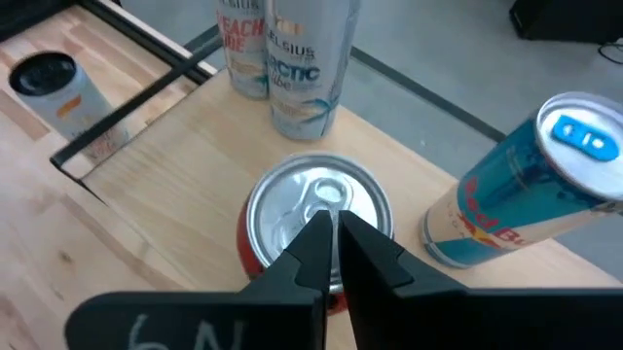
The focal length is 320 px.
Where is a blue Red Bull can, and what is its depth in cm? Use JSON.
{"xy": [526, 194], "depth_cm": 13.9}
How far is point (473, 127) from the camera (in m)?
1.56
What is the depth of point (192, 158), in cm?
26.2
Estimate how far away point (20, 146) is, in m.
0.42
